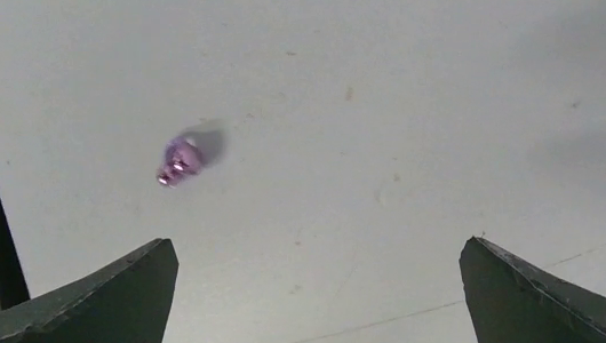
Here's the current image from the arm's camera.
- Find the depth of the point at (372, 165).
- The point at (372, 165) sits about 0.255 meters away.
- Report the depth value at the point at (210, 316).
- It's 0.290 meters away.
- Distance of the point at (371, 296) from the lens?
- 0.260 meters or so.
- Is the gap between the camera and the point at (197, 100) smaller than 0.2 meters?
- nope
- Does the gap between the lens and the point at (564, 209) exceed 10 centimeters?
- yep
